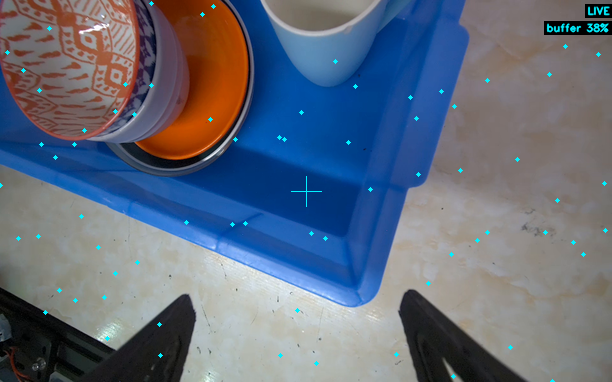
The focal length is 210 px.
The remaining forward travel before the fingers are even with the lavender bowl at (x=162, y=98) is 111 mm.
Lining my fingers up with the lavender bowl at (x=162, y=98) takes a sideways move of 100 mm to the left.
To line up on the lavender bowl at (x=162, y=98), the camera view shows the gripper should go up.
